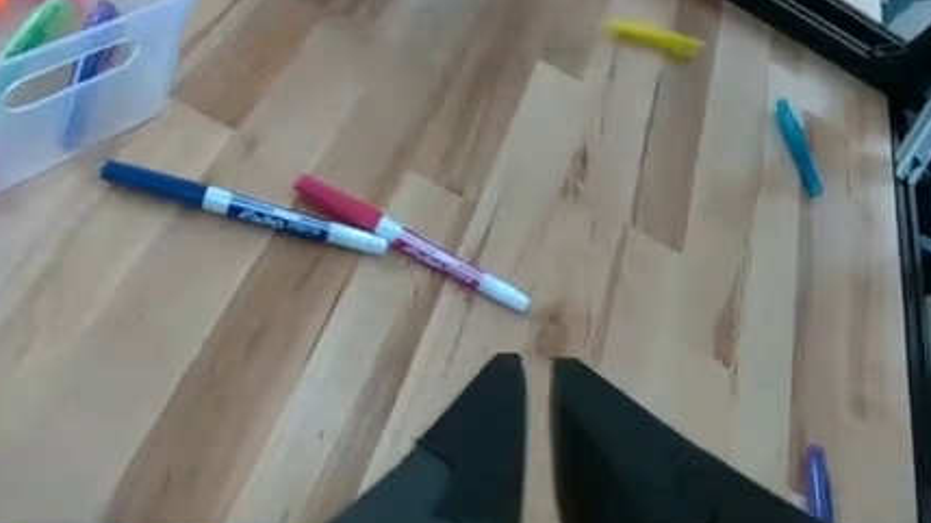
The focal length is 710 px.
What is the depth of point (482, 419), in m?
0.081
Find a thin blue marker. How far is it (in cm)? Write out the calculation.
Pixel: (129, 176)
Edges: (103, 168), (385, 249)
Size in pixels = √((385 - 103)² + (249 - 168)²) = 293 px
Actual size ≈ 13.5 cm
Depth = focal length · actual size / size in pixels = 710 · 13.5 / 293 = 32.7 cm
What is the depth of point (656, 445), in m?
0.075
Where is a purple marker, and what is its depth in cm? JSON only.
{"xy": [819, 482], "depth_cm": 39.3}
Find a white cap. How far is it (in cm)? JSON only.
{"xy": [495, 289], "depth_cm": 37.2}
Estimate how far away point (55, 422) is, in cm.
27.1
